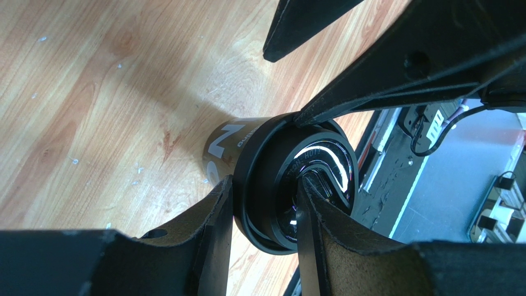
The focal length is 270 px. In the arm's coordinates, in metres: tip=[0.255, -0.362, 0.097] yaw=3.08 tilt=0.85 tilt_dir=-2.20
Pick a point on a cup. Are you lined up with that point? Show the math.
Cup: at (222, 144)
Going straight down, the gripper lands at: (265, 184)
Error right in the image ≈ -0.005 m
Error up in the image ≈ 0.016 m
Image right, in the arm's axes = (cos(yaw), sin(yaw)) = (cos(3.08), sin(3.08)) = (-0.998, 0.062)
Image up, in the arm's axes = (-sin(yaw), cos(yaw)) = (-0.062, -0.998)
Move = error right * image right + error up * image up = -0.005 * (-0.998, 0.062) + 0.016 * (-0.062, -0.998) = (0.004, -0.016) m
New position = tip + move = (0.255, -0.362) + (0.004, -0.016) = (0.259, -0.378) m
Length of the move = sqrt(0.004^2 + (-0.016)^2) = 0.016 m
Lined up (within 0.02 m)? 0.016 < 0.02, so yes
